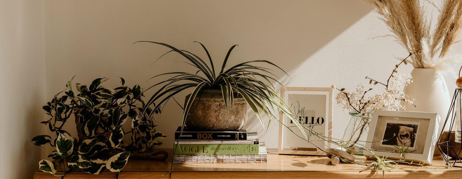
[INFO] the white vase at [429, 95] real width: 0.18 m.
[INFO] the white book at [217, 142] longest visible dimension: 0.28 m.
[INFO] the white vase at [429, 95] end-to-end length: 0.32 m.
[INFO] the textured stone pot at [216, 112] real-world length: 0.20 m.
